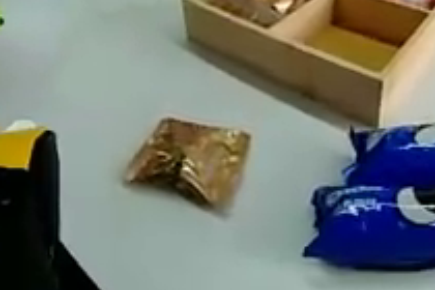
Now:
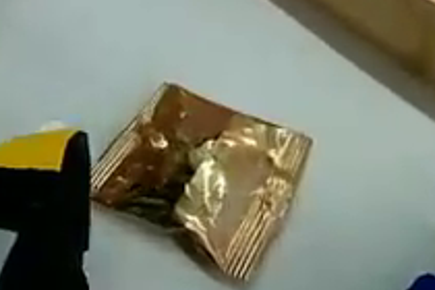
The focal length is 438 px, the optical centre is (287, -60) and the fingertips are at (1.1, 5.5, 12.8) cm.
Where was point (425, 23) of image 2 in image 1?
[307, 67]
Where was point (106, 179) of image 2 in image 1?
[138, 170]
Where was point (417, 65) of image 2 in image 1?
[309, 92]
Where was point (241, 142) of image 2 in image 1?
[211, 139]
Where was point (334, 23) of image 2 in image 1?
[256, 75]
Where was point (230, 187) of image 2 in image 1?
[208, 162]
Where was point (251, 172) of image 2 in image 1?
[218, 154]
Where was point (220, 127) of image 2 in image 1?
[198, 135]
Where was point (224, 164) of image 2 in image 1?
[203, 151]
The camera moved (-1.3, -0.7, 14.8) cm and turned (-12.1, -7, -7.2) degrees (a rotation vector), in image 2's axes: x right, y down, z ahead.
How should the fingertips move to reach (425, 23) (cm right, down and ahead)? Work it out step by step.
Match in image 1: (307, 67)
Lens distortion: too large to triangulate
Estimated depth ≈ 17.7 cm
Right of the camera ≈ 5.9 cm
Down from the camera ≈ 3.5 cm
From the fingertips = (right, down, depth) - fingertips = (5.9, 3.5, 17.7) - (1.1, 5.5, 12.8) = (4.8, -2.0, 4.9) cm
Would the fingertips close on that exact spot? no
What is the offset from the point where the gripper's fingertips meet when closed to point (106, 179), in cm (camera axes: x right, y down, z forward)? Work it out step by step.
Match in image 1: (138, 170)
Lens distortion: large, but it mostly cancels out here
Corrected for the turn = (138, 170) rotated by (12.1, 7, 7.2) degrees = (186, 42)
Parallax in y = 42 - 179 = -137 px
Pixels from centre = 42 - (-60) = 102 px
Depth = (focal length · move down - pixels from centre · move ahead) / parallax = (438 · (-0.7) - 102 · 14.8) / (-137) = (-306.6 - 1509.6) / (-137) = -1816.2 / (-137) = 13.3 cm
Right of the camera ≈ -6.6 cm
Down from the camera ≈ 8.7 cm
From the fingertips = (right, down, depth) - fingertips = (-6.6, 8.7, 13.3) - (1.1, 5.5, 12.8) = (-7.7, 3.2, 0.5) cm
Would the fingertips close on that exact spot? no
